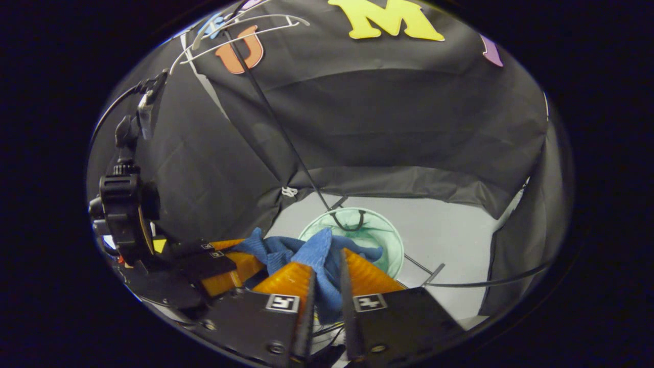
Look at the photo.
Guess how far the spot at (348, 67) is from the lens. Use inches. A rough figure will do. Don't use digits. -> Seventeen inches.
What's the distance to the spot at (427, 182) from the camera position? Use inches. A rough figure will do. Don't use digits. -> Thirty-three inches.
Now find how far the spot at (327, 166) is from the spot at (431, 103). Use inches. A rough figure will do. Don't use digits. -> Twenty-six inches.
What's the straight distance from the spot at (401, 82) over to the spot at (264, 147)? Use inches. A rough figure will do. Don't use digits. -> Thirty-one inches.
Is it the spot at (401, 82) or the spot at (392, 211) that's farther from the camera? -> The spot at (392, 211).
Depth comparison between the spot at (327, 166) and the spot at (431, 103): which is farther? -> The spot at (327, 166).
